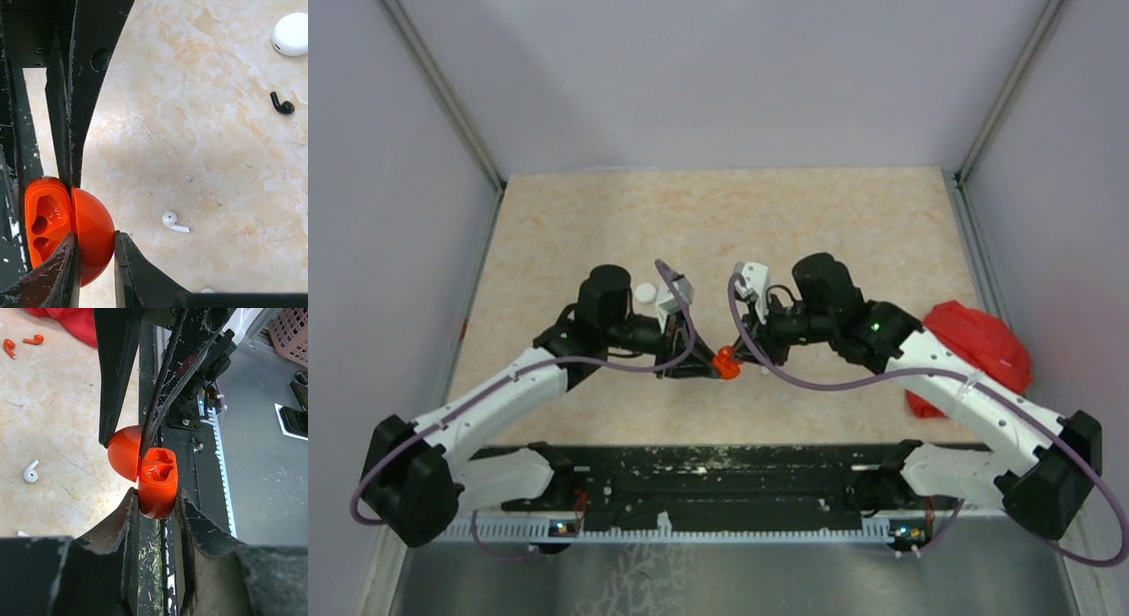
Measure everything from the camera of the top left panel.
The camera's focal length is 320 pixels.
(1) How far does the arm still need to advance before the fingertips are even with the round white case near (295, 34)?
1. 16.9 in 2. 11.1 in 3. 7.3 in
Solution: 2
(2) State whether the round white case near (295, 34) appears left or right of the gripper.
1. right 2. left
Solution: 1
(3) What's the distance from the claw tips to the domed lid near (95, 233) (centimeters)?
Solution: 1.5 cm.
